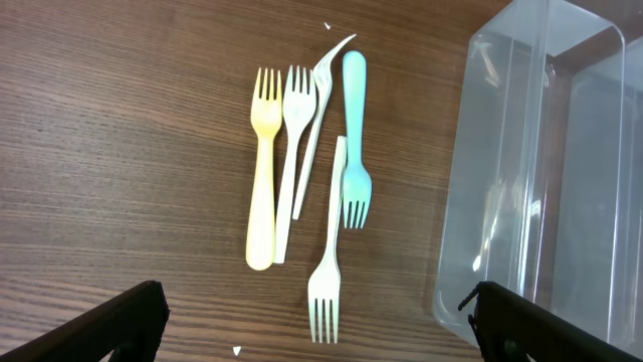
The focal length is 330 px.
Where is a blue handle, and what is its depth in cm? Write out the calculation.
Location: (354, 69)
Edges: (354, 50), (354, 161)
Size in pixels = 161 - 50 = 111 px
Actual size ≈ 10.0 cm
Distance from the camera = focal length × actual size / size in pixels = 330 × 10.0 / 111 = 29.7 cm
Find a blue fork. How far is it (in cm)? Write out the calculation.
Location: (358, 184)
Edges: (357, 51), (357, 227)
Size in pixels = 227 - 51 = 176 px
Actual size ≈ 15.7 cm
Distance from the camera = focal length × actual size / size in pixels = 330 × 15.7 / 176 = 29.4 cm
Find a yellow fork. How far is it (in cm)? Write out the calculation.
Location: (266, 104)
Edges: (260, 270), (268, 77)
Size in pixels = √((268 - 260)² + (270 - 77)²) = 193 px
Actual size ≈ 15.8 cm
Distance from the camera = focal length × actual size / size in pixels = 330 × 15.8 / 193 = 27.0 cm
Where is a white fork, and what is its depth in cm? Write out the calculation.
Location: (299, 97)
Edges: (289, 231), (302, 68)
Size in pixels = √((302 - 289)² + (231 - 68)²) = 164 px
Actual size ≈ 14.1 cm
Distance from the camera = focal length × actual size / size in pixels = 330 × 14.1 / 164 = 28.4 cm
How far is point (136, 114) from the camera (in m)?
0.246
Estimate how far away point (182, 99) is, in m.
0.256
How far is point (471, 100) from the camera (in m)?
0.319
